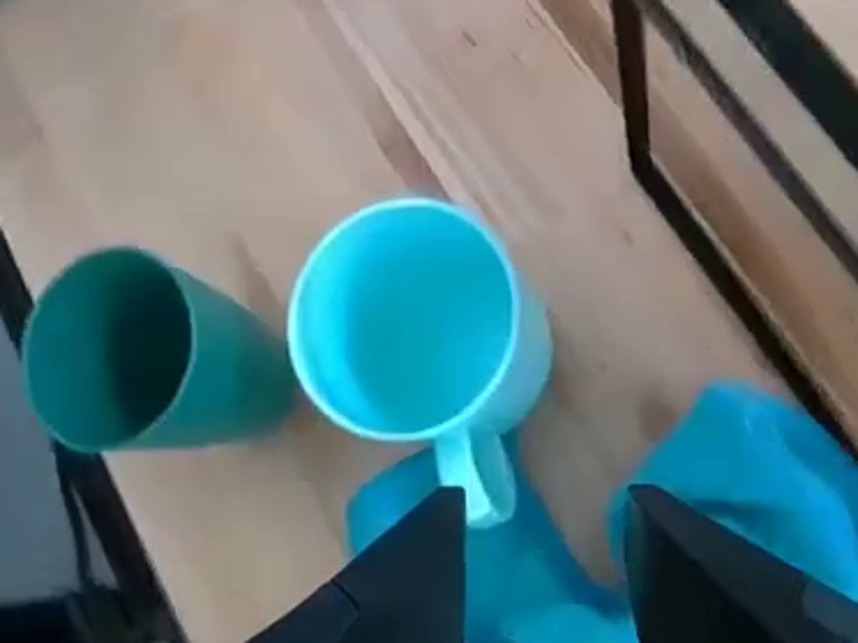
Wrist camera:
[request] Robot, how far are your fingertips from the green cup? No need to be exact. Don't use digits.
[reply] Two hundred eighty-seven millimetres
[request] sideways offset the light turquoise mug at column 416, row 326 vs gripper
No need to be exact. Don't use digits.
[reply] Left forty-three millimetres
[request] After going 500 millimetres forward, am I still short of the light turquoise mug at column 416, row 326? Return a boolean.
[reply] False
